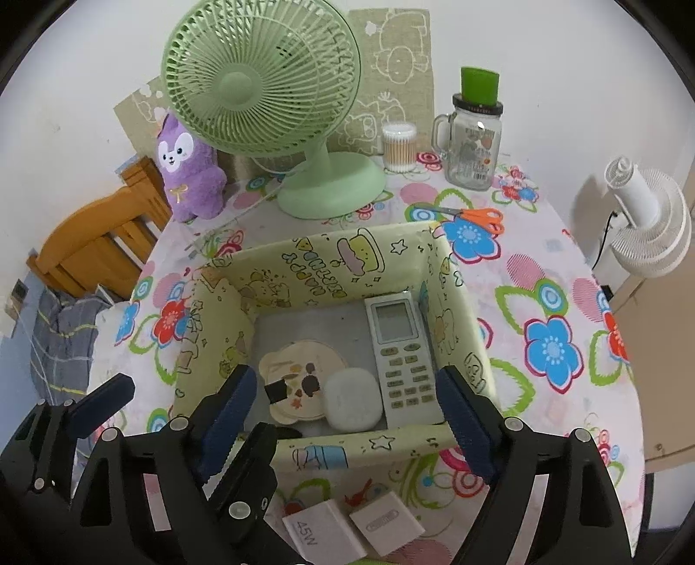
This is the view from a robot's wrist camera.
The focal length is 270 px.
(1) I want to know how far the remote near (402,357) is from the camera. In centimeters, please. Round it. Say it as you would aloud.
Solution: Twenty-one centimetres.
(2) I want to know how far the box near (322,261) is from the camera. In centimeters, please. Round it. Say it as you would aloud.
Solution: Twenty-one centimetres.
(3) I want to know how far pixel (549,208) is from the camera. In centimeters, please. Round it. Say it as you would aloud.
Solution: Thirty-one centimetres.
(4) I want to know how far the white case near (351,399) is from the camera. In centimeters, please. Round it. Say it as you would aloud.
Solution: Nineteen centimetres.
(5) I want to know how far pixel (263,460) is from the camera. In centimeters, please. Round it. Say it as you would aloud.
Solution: Nine centimetres.
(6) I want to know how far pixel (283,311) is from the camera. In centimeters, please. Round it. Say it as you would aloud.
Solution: Twenty-six centimetres.
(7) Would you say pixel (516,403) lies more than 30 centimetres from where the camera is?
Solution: No.
